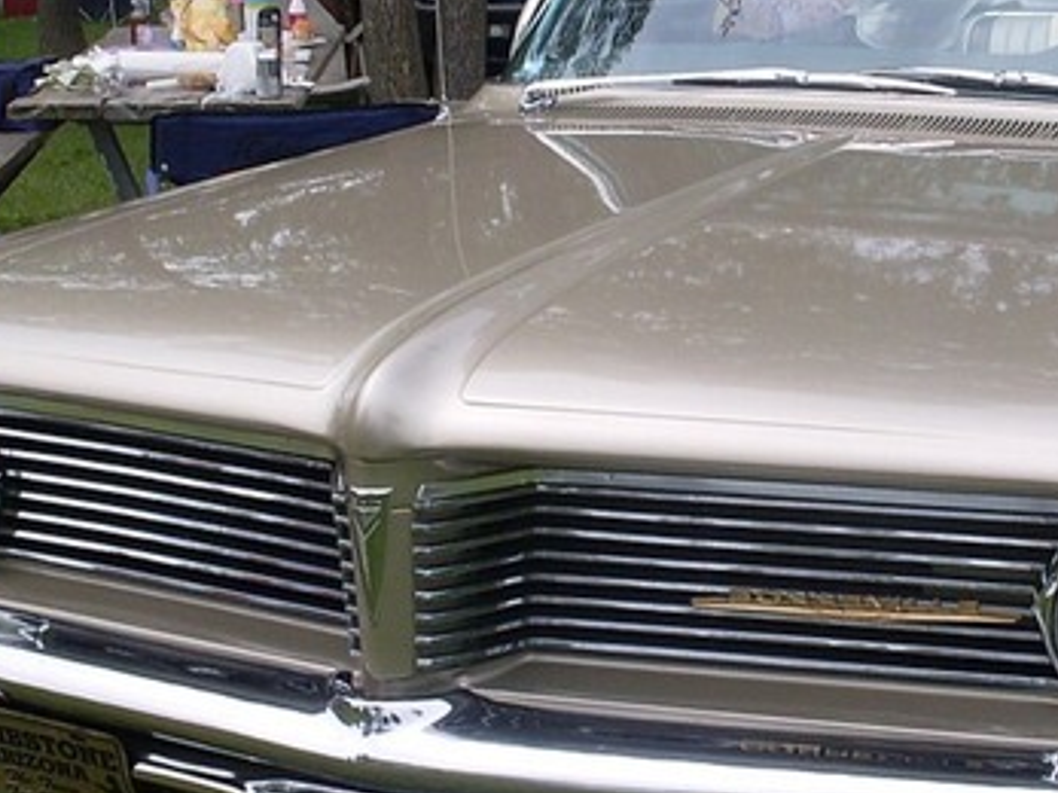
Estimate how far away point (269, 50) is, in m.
6.938
